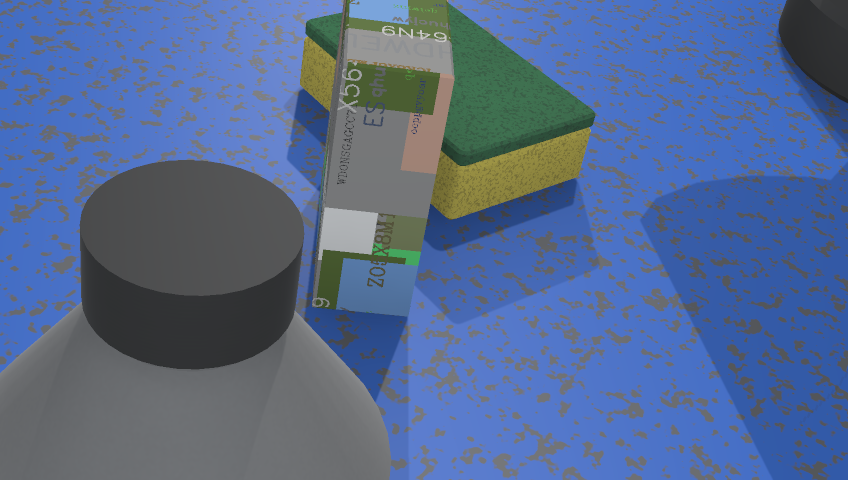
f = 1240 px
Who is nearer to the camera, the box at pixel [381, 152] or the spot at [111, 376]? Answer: The spot at [111, 376].
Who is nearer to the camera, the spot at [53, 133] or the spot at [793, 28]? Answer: The spot at [53, 133].
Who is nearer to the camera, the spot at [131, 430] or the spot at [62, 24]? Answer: The spot at [131, 430].
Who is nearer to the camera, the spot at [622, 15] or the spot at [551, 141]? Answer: The spot at [551, 141].
